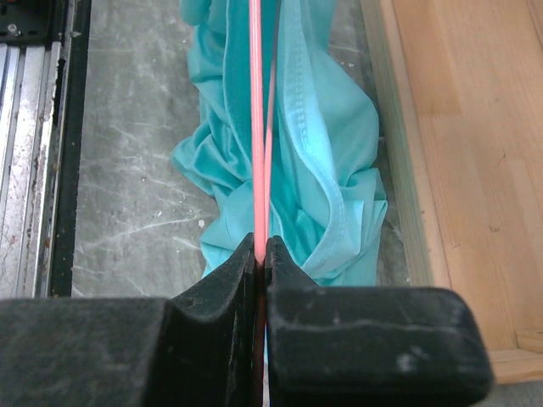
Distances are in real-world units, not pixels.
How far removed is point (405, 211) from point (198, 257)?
0.726 feet

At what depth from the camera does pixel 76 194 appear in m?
0.366

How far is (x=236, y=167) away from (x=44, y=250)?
22.5 centimetres

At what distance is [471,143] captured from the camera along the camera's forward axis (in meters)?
0.384

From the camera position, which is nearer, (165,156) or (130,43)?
(165,156)

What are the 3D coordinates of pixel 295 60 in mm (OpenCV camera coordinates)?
(11, -83, 197)

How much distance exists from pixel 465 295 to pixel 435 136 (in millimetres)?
179

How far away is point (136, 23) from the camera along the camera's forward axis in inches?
16.54

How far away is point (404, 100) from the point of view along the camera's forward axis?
342 millimetres

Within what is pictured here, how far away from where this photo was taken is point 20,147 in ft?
1.226

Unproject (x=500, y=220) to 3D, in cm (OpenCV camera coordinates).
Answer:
(24.3, 2.2, 36.2)

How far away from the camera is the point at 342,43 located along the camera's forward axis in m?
0.421

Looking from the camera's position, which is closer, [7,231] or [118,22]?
[7,231]

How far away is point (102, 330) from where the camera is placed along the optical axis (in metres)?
0.039

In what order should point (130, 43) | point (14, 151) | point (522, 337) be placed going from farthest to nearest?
1. point (130, 43)
2. point (14, 151)
3. point (522, 337)

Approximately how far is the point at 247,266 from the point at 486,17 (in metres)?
0.502

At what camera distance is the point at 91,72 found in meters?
0.401
